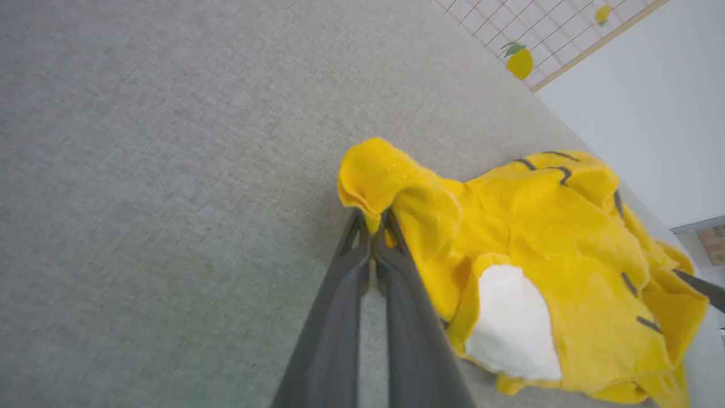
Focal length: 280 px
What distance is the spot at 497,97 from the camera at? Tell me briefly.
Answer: The spot at 497,97 lies at roughly 27.7 cm from the camera.
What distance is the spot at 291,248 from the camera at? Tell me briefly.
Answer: The spot at 291,248 lies at roughly 13.1 cm from the camera.
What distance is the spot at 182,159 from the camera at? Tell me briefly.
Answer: The spot at 182,159 lies at roughly 12.2 cm from the camera.
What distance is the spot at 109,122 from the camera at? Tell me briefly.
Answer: The spot at 109,122 lies at roughly 11.4 cm from the camera.
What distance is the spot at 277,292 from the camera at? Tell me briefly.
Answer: The spot at 277,292 lies at roughly 12.3 cm from the camera.
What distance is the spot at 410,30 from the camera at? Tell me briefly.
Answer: The spot at 410,30 lies at roughly 24.6 cm from the camera.
